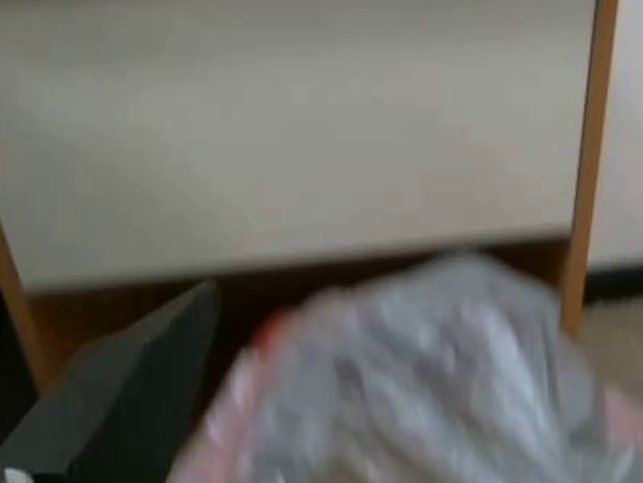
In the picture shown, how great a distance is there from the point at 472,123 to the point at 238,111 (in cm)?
13.2

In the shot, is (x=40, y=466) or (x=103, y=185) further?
(x=103, y=185)

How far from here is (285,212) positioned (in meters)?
0.322

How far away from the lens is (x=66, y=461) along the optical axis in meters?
0.075

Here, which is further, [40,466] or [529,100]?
[529,100]

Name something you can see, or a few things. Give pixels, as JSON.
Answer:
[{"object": "bag", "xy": [429, 457]}]

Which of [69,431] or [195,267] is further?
[195,267]

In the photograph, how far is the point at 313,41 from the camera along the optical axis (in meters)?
0.286

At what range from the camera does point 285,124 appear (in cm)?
30.2

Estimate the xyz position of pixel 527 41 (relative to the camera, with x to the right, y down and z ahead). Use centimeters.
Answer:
(11.4, -8.3, 28.4)

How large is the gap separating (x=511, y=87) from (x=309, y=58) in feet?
0.374

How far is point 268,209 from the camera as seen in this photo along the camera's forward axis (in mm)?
321

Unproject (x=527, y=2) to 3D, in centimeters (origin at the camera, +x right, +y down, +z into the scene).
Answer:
(11.1, -9.6, 27.6)

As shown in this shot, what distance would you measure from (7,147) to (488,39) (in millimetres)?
265

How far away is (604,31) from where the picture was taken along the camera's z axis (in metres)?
0.282

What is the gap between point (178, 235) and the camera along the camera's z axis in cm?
32.7

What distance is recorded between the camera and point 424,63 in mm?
289
